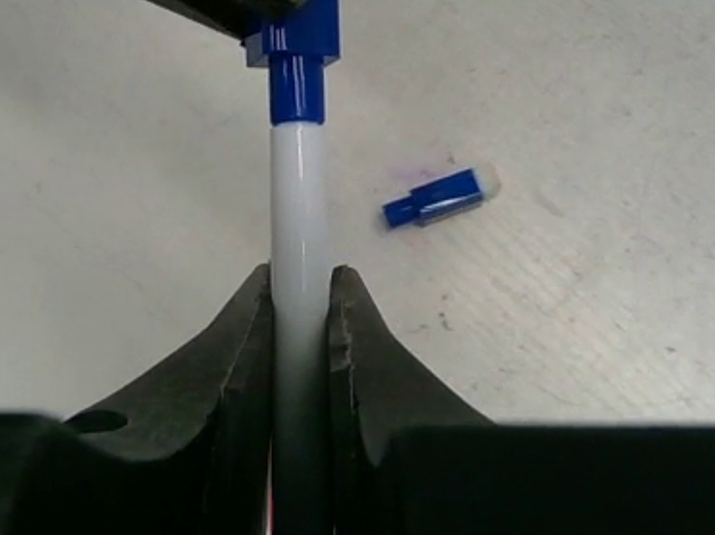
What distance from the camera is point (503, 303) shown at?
260mm

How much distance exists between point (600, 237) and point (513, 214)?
3.0cm

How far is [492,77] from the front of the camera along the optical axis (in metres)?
0.269

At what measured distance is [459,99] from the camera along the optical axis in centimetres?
26.9

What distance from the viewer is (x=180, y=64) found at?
0.280 metres

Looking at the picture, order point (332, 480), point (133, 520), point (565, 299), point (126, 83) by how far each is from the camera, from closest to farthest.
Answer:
point (133, 520)
point (332, 480)
point (565, 299)
point (126, 83)

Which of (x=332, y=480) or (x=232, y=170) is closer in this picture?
(x=332, y=480)

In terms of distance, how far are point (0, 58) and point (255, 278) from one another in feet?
0.690

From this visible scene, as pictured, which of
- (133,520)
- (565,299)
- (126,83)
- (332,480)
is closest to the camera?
(133,520)

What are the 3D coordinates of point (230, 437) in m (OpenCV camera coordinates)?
(-0.013, 0.018, 0.081)

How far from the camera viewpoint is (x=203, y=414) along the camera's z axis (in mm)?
80

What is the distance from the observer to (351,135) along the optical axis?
271 millimetres

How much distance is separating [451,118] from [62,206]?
147mm

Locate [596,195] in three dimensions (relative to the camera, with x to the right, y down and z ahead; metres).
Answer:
(0.082, -0.025, 0.261)

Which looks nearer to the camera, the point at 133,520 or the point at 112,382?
the point at 133,520

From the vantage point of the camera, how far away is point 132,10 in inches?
11.17

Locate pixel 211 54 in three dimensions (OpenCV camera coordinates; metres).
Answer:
(-0.055, -0.081, 0.279)

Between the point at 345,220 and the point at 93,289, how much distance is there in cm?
9.5

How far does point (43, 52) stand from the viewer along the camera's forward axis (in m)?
0.285

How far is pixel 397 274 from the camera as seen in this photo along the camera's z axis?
0.264m

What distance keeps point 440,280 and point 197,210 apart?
0.091 meters

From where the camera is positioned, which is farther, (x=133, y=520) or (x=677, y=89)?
(x=677, y=89)

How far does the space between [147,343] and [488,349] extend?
0.119 m
